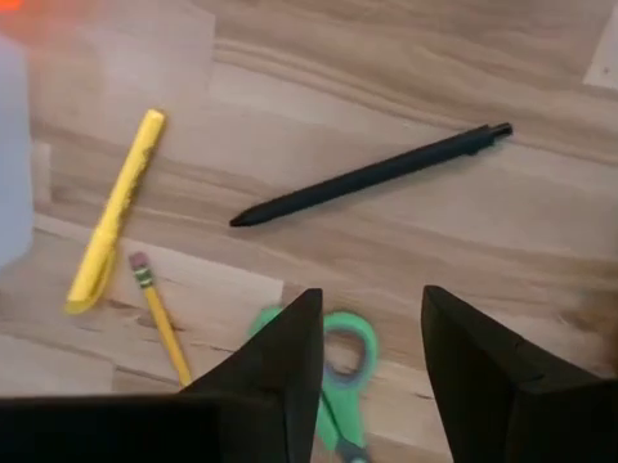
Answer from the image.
Question: What depth would a depth sensor at the camera report for pixel (x=506, y=169)? Tell me briefly.
Answer: Its depth is about 19.1cm.

Question: How far is pixel (x=93, y=390) from me, looking through this camera? Tell me briefly.
Answer: Maybe 29.0cm.

Question: In the actual world, pixel (x=90, y=274) is how far from pixel (x=506, y=169)? Tell me briefly.
Answer: 23.3cm

Question: does pixel (x=90, y=274) sit closer to the lens than pixel (x=568, y=371) does
Answer: no

Question: Which is nearest the camera out of pixel (x=525, y=346) and pixel (x=561, y=198)? Tell me briefly.
Answer: I'd say pixel (x=525, y=346).

